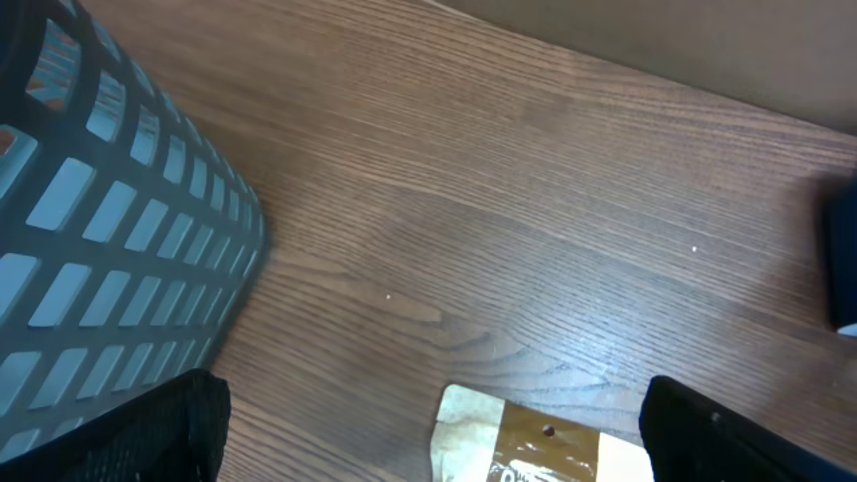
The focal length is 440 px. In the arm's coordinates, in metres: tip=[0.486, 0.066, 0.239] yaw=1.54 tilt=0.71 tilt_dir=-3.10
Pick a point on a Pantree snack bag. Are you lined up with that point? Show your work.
Pantree snack bag: pixel (501, 442)
Spot straight below the gripper: (445, 365)
Error right in the image ~ 0.039 m
Error up in the image ~ -0.050 m
Image right, in the arm's axes = (cos(yaw), sin(yaw)) = (cos(1.54), sin(1.54)) = (0.031, 1.000)
Image up, in the arm's axes = (-sin(yaw), cos(yaw)) = (-1.000, 0.031)
Move = error right * image right + error up * image up = 0.039 * (0.031, 1.000) + (-0.050) * (-1.000, 0.031) = (0.051, 0.037) m
Goal = tip + move = (0.486, 0.066) + (0.051, 0.037) = (0.537, 0.103) m
Length of the move = sqrt(0.051**2 + 0.037**2) = 0.063 m
Lined up (within 0.02 m)? 0.063 >= 0.02, so no
